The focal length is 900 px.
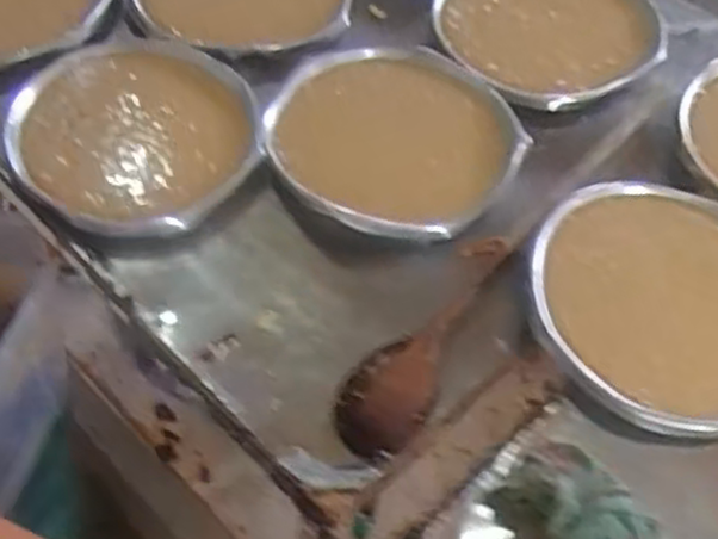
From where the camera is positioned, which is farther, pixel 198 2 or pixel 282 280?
pixel 198 2

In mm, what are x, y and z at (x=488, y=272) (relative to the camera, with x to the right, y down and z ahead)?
(95, 3, 679)

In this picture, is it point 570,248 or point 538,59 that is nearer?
point 570,248

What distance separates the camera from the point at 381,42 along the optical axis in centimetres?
80.1

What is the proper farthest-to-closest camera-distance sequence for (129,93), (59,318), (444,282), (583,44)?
(59,318), (583,44), (129,93), (444,282)

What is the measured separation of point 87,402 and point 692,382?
73.3cm

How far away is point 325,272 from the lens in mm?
693

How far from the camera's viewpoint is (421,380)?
601mm

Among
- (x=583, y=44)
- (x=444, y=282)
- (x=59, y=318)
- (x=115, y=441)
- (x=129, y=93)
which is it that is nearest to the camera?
(x=444, y=282)

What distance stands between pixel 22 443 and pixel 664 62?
0.68m

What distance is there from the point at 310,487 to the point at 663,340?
0.27 meters

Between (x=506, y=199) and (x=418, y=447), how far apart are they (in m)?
0.22

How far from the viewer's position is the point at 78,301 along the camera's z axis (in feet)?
3.15

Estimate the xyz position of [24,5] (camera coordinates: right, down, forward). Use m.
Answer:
(-0.326, -0.258, 0.865)

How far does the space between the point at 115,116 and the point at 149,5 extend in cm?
17.5

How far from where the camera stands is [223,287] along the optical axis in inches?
27.12

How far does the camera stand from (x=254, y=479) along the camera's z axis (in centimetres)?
82.8

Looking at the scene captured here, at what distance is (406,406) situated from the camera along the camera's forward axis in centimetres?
59.6

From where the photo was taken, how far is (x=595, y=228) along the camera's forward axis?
694 millimetres

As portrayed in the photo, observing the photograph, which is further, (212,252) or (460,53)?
(460,53)

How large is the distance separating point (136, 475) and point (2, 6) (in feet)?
1.87

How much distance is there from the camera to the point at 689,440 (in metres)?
0.61

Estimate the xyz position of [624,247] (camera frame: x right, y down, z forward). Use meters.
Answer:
(0.195, -0.016, 0.684)
